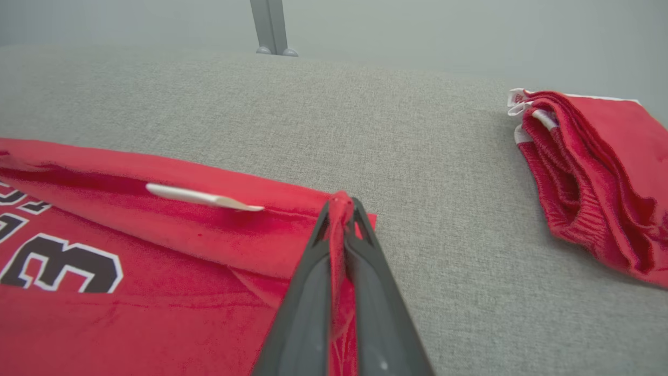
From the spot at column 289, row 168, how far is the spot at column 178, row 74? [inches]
Around 8.0 inches

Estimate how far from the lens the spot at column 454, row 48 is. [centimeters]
Around 54.5 centimeters

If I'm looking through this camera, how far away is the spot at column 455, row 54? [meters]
Around 0.553 meters

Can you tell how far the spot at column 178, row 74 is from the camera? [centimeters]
Around 29.4 centimeters

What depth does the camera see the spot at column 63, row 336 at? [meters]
Around 0.126 meters

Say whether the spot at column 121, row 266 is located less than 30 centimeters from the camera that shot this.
Yes

